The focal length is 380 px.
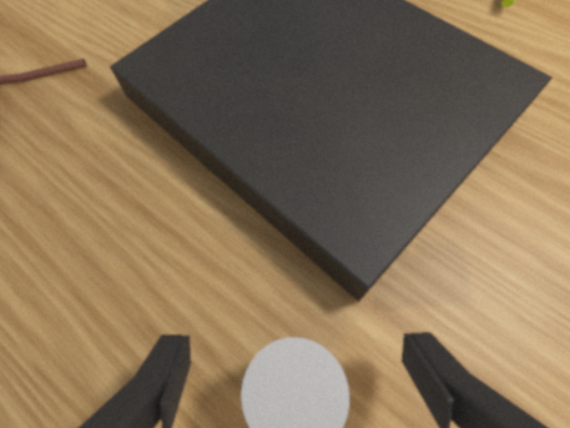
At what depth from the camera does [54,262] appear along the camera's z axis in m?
0.155

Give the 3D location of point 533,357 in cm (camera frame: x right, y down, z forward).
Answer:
(8.6, 5.0, 13.8)

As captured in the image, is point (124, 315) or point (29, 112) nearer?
point (124, 315)

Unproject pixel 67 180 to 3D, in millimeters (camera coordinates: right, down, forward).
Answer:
(-99, -15, 171)

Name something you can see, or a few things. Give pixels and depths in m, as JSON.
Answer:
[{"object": "box", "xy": [329, 107], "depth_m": 0.159}, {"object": "cylinder", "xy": [294, 393], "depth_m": 0.102}]

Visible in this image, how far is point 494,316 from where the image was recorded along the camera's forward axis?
5.68 inches

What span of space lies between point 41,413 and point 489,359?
0.157m

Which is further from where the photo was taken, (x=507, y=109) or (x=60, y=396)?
(x=507, y=109)

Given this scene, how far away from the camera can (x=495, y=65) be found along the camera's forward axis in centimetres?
16.6

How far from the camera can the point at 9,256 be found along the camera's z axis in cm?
15.6

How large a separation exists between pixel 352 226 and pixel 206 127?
71 mm

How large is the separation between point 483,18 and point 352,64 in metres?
0.096

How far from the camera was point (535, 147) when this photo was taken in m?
0.174

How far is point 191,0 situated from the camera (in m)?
0.220

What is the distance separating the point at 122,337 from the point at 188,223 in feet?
0.164

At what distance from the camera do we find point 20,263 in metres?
0.155

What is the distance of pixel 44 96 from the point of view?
19.2cm
